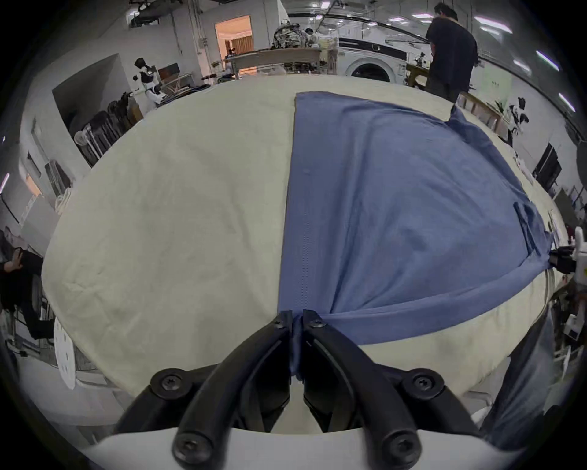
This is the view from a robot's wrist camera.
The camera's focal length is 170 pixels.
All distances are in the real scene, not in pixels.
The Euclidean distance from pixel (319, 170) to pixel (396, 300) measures 18 cm.
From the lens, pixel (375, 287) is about 16 cm away.
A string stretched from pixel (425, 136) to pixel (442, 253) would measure 25 cm.
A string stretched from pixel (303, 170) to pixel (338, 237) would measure 9 cm.
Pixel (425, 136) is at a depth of 25 cm.
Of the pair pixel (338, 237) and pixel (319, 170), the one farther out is pixel (319, 170).
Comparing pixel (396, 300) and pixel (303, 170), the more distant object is pixel (303, 170).
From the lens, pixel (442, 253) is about 17 cm away.
